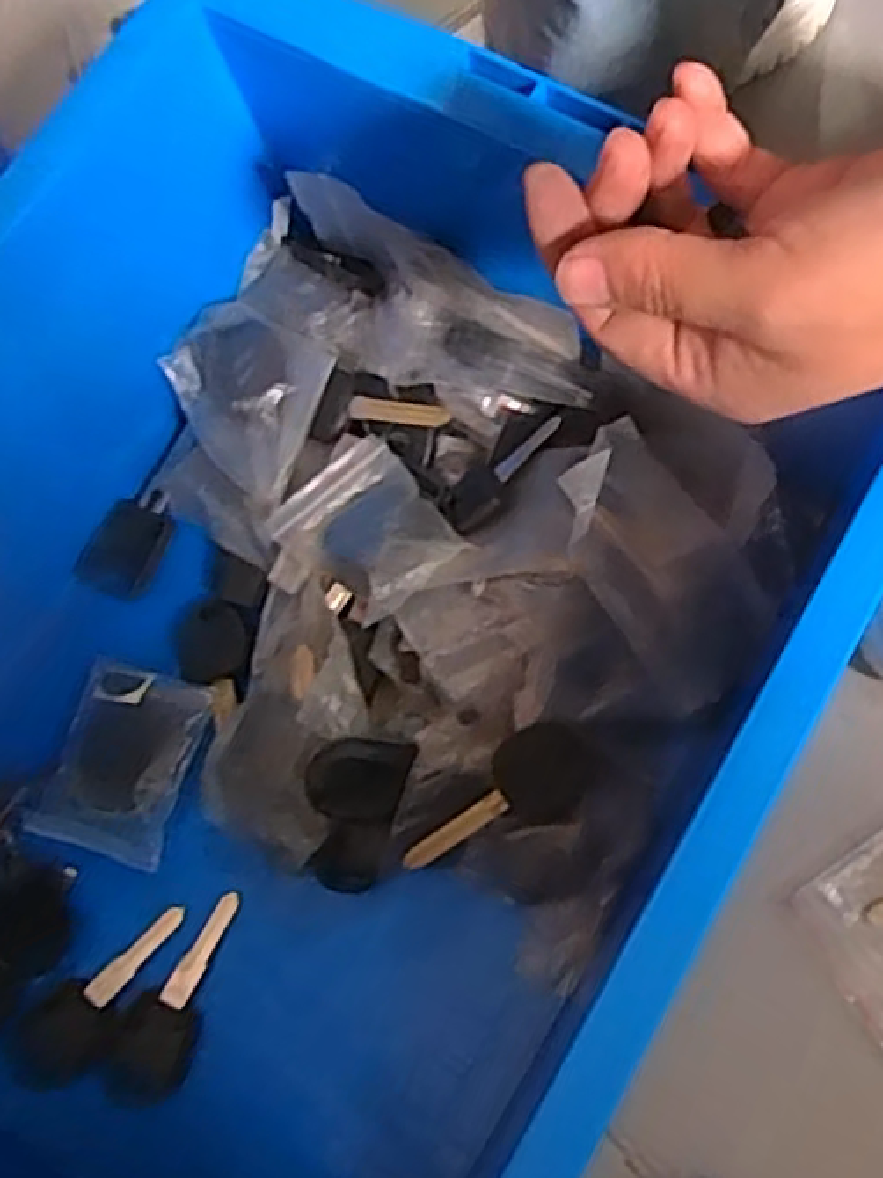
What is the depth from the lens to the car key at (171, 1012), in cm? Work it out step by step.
Edges: (225, 893), (159, 1101)
Actual size parallel to the image plane ≈ 8.3 cm
Size in pixels = √((225 − 159)² + (1101 − 893)²) = 218 px
Focal length ≈ 990 px
Depth = focal length × actual size ÷ size in pixels = 990 × 8.3 ÷ 218 = 37.7 cm
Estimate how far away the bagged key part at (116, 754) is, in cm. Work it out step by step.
Edges: (154, 672), (89, 852)
Actual size parallel to the image plane ≈ 7.7 cm
Size in pixels = √((154 − 89)² + (852 − 672)²) = 191 px
Depth = focal length × actual size ÷ size in pixels = 990 × 7.7 ÷ 191 = 39.9 cm
